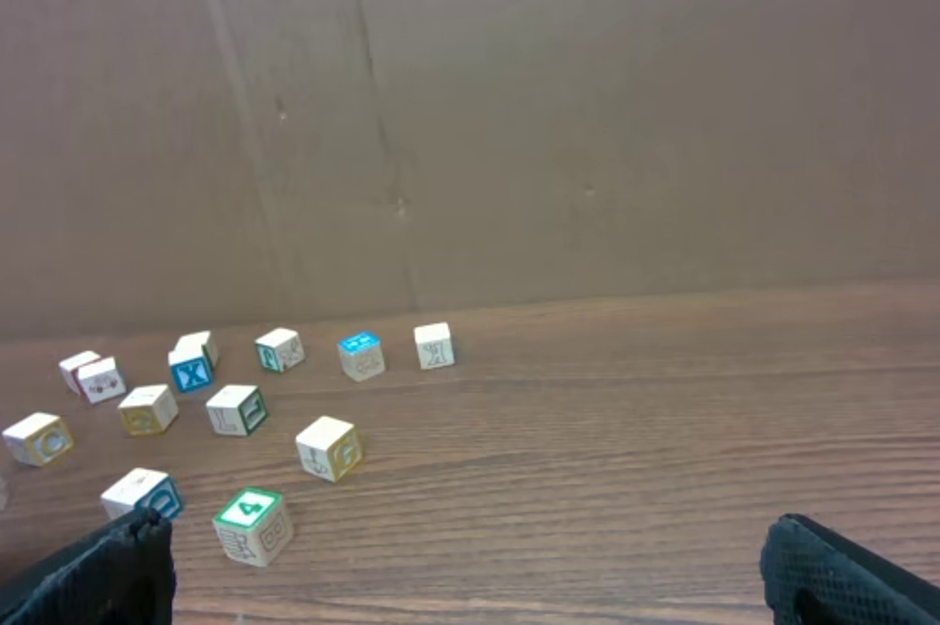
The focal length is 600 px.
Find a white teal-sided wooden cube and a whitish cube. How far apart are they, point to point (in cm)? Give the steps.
White teal-sided wooden cube: at (253, 521), depth ~ 33.5 cm
Whitish cube: at (236, 408), depth ~ 45.9 cm
Gap in the image plane ~ 7.7 cm
Depth gap = 45.9 - 33.5 = 12.4 cm
Total distance = sqrt(gap in the image plane**2 + depth gap**2) = sqrt(7.7**2 + 12.4**2) = 14.6 cm
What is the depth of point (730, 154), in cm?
55.2
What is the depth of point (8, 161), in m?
0.65
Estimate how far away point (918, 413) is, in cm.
39.3
